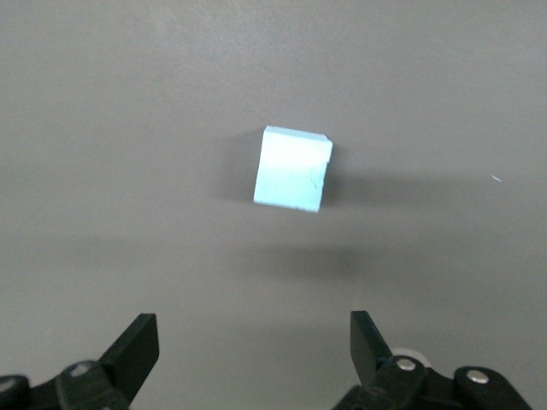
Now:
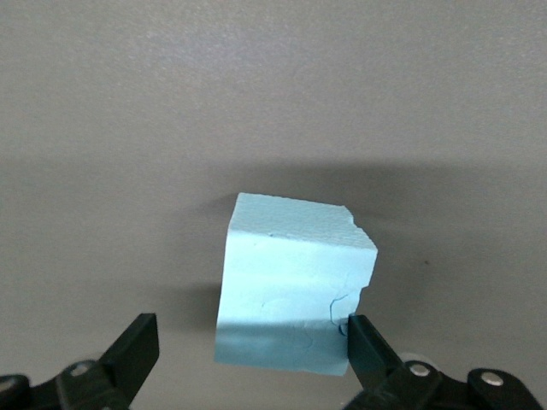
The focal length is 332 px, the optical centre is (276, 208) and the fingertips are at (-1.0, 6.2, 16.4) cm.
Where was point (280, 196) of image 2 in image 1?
[289, 129]
